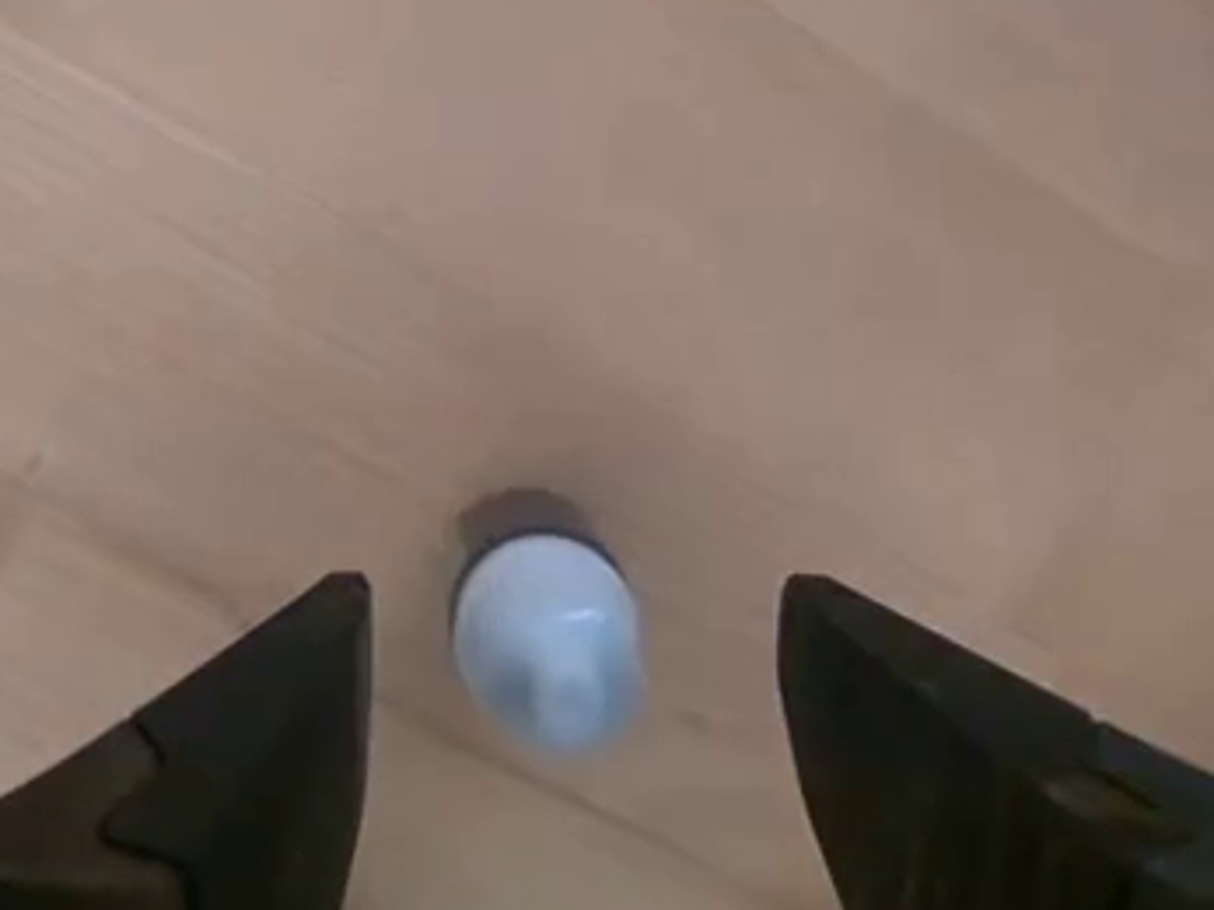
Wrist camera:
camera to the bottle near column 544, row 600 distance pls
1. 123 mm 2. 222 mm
1.
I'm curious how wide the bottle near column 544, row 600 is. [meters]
0.020 m
